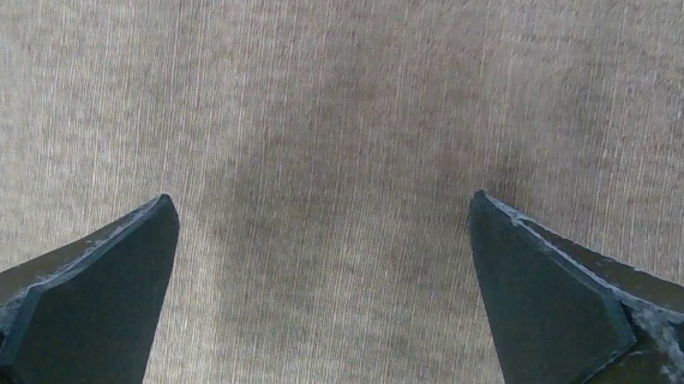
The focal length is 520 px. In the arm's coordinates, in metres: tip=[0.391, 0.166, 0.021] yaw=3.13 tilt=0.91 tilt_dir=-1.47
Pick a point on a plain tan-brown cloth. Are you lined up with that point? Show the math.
Plain tan-brown cloth: pixel (313, 45)
Spot straight below the gripper: (328, 203)
Error right in the image ≈ -0.004 m
Error up in the image ≈ 0.049 m
Image right, in the arm's axes = (cos(yaw), sin(yaw)) = (cos(3.13), sin(3.13)) = (-1.000, 0.012)
Image up, in the arm's axes = (-sin(yaw), cos(yaw)) = (-0.012, -1.000)
Move = error right × image right + error up × image up = -0.004 × (-1.000, 0.012) + 0.049 × (-0.012, -1.000) = (0.003, -0.049) m
Target = tip + move = (0.391, 0.166) + (0.003, -0.049) = (0.394, 0.117) m
Distance to move = √(0.003² + (-0.049)²) = 0.049 m
Lined up (within 0.02 m)? 0.049 ≥ 0.02, so no
